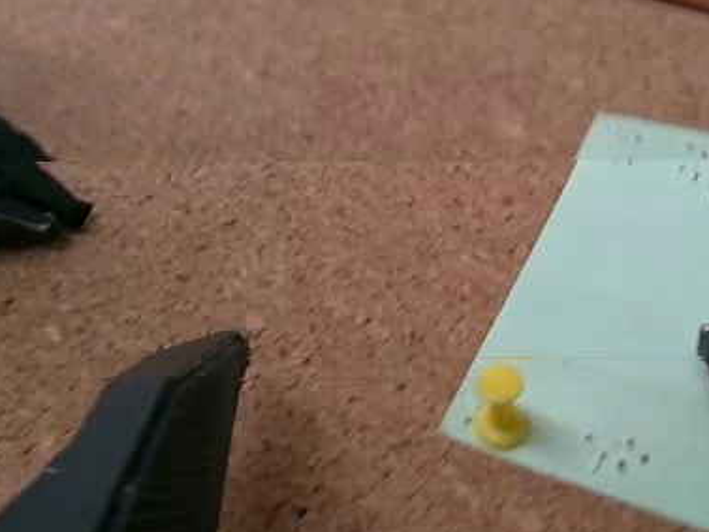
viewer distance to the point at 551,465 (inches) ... 3.9
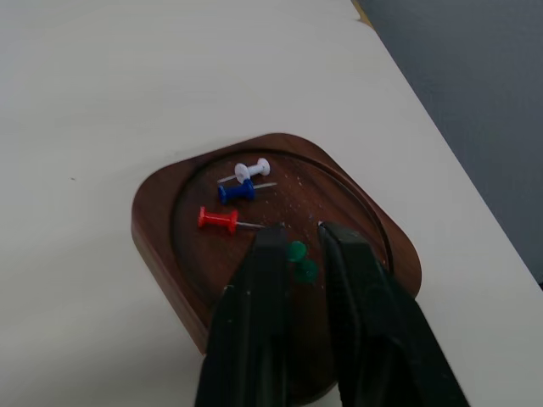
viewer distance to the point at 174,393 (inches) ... 3.8
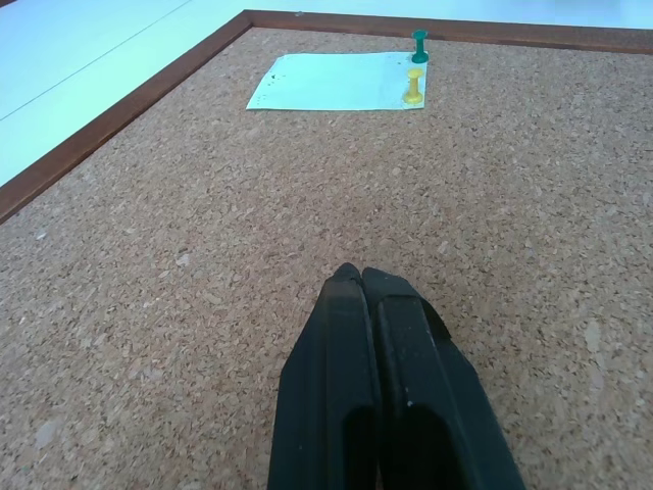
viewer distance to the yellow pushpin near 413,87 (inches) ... 6.6
